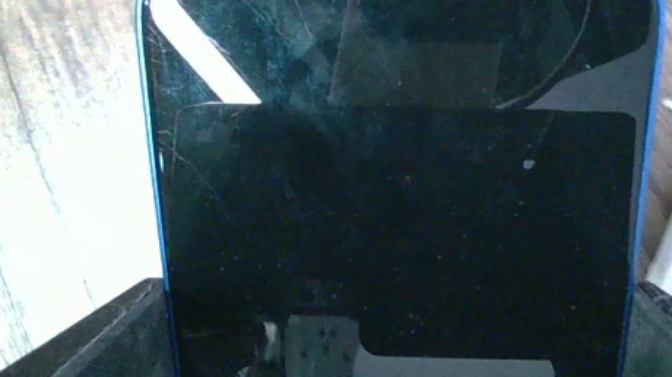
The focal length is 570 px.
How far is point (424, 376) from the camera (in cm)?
8.8
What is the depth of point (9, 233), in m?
0.208
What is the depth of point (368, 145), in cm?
8.1
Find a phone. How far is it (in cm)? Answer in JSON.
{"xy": [401, 117], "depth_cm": 8.0}
